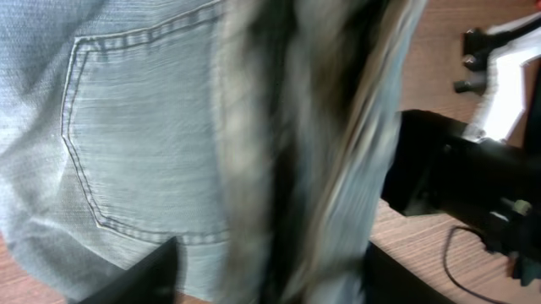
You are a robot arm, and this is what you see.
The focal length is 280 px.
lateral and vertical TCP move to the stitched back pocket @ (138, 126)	9.6 cm to the left, 0.2 cm up
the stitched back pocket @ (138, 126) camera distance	19.8 cm
